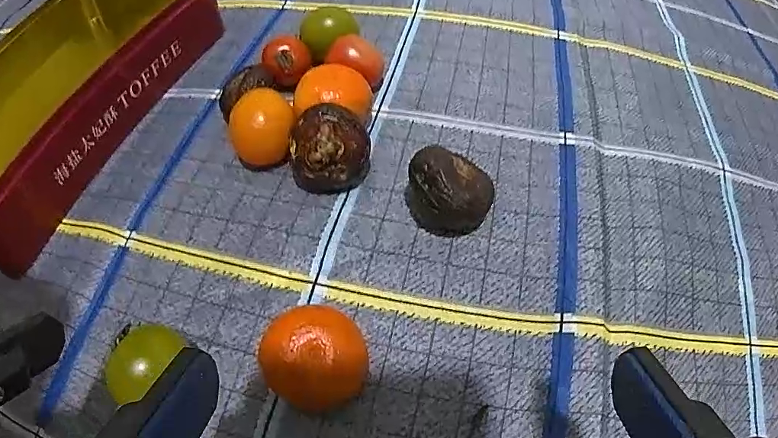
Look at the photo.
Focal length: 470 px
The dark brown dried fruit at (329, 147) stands 0.035 m high.
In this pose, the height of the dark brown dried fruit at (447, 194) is 0.031 m.
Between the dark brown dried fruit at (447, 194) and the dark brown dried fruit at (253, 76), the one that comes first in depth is the dark brown dried fruit at (447, 194).
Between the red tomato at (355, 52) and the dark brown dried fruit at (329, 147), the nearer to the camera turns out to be the dark brown dried fruit.
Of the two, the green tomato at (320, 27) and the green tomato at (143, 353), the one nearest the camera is the green tomato at (143, 353).
